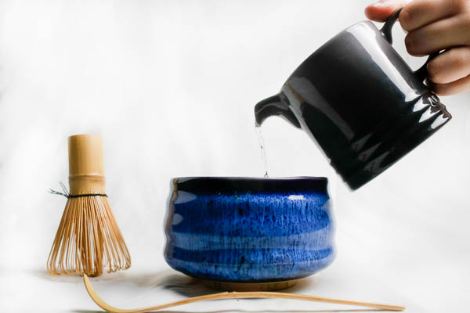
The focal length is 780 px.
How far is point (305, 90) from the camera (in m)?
0.502
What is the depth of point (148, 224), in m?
0.761
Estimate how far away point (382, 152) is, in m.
0.494
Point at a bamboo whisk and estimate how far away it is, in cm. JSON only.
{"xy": [88, 217], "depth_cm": 62.5}
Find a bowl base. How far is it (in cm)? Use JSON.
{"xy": [249, 286], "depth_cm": 55.2}
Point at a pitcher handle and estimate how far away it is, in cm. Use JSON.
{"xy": [389, 38], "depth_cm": 51.0}
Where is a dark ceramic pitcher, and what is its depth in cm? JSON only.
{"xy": [359, 102], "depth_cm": 49.1}
